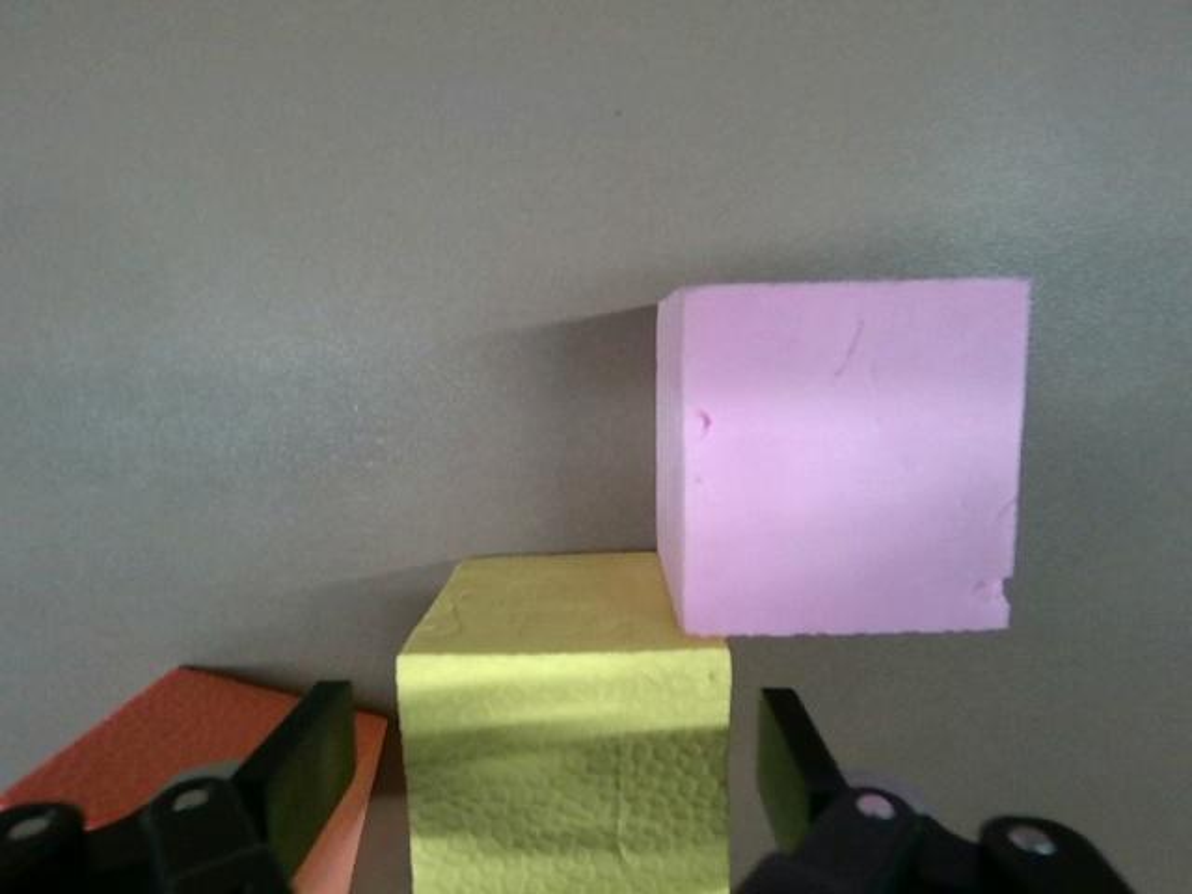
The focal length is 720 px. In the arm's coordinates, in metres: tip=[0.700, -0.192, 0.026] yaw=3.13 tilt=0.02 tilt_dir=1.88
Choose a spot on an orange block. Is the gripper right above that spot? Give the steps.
Orange block: at (185, 744)
Where the gripper would land: (556, 727)
Offset right in the image ~ -0.085 m
Offset up in the image ~ -0.003 m
Image right, in the arm's axes = (cos(yaw), sin(yaw)) = (cos(3.13), sin(3.13)) = (-1.000, 0.012)
Image up, in the arm's axes = (-sin(yaw), cos(yaw)) = (-0.012, -1.000)
Move = offset right * image right + offset up * image up = -0.085 * (-1.000, 0.012) + (-0.003) * (-0.012, -1.000) = (0.085, 0.002) m
Goal = tip + move = (0.700, -0.192) + (0.085, 0.002) = (0.785, -0.190) m
Length of the move = sqrt(0.085**2 + 0.002**2) = 0.085 m
Lined up (within 0.02 m)? 0.085 >= 0.02, so no
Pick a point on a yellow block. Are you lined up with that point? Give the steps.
Yellow block: at (563, 744)
Where the gripper would land: (556, 727)
Offset right in the image ~ 0.004 m
Offset up in the image ~ 0.013 m, ignoring height (the point only appears below the landing spot because of the viewpoint)
Image right, in the arm's axes = (cos(yaw), sin(yaw)) = (cos(3.13), sin(3.13)) = (-1.000, 0.012)
Image up, in the arm's axes = (-sin(yaw), cos(yaw)) = (-0.012, -1.000)
Move = offset right * image right + offset up * image up = 0.004 * (-1.000, 0.012) + 0.013 * (-0.012, -1.000) = (-0.004, -0.013) m
Goal = tip + move = (0.700, -0.192) + (-0.004, -0.013) = (0.696, -0.205) m
Length of the move = sqrt((-0.004)**2 + (-0.013)**2) = 0.014 m
Lined up (within 0.02 m)? 0.014 < 0.02, so yes
